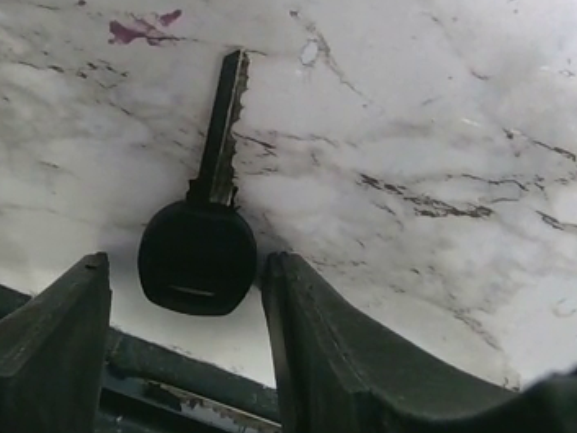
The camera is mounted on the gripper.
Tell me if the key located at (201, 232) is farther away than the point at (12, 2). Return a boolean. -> True
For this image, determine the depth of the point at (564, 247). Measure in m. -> The camera is 0.152 m from the point at (564, 247).
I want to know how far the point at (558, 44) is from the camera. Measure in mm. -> Roughly 126 mm from the viewpoint.
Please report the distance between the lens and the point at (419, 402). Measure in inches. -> It's about 2.7 in away.
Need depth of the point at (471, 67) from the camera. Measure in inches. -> Close to 5.0 in.
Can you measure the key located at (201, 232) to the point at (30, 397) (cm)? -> About 6.3 cm, straight-line.
